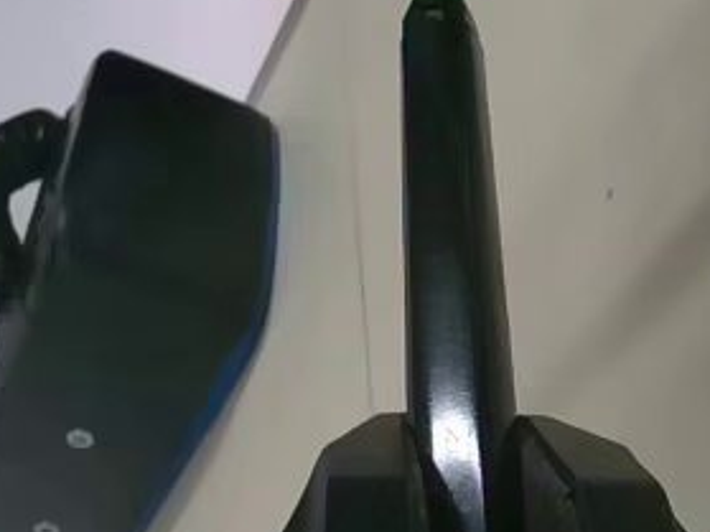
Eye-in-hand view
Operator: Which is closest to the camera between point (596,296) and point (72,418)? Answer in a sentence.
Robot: Of the two, point (596,296) and point (72,418), the one nearest the camera is point (596,296).
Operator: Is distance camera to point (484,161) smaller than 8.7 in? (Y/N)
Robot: Y.
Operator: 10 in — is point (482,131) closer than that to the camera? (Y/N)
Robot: Y.
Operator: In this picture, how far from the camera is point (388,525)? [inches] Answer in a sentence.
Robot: Relative to the camera, point (388,525) sits at a depth of 2.8 in.
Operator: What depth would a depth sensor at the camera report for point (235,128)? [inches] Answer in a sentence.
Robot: The depth of point (235,128) is 22.6 in.
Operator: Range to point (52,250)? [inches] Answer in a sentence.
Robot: Point (52,250) has a depth from the camera of 18.2 in.
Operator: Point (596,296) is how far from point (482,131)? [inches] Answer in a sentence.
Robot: The segment joining point (482,131) and point (596,296) has a length of 5.0 in.
